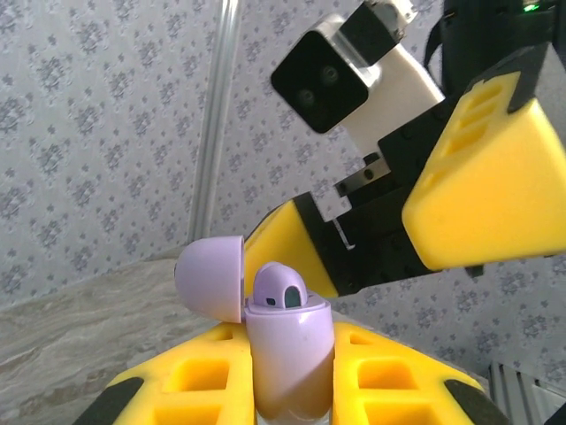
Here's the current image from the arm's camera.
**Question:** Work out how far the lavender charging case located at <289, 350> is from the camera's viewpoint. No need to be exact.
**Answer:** 7 cm

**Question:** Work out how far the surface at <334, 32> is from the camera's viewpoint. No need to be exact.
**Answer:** 15 cm

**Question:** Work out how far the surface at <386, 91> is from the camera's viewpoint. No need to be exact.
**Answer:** 17 cm

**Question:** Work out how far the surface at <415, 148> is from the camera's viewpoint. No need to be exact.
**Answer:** 15 cm

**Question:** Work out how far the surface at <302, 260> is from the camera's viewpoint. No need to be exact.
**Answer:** 18 cm

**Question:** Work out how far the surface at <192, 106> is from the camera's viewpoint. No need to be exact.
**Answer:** 80 cm

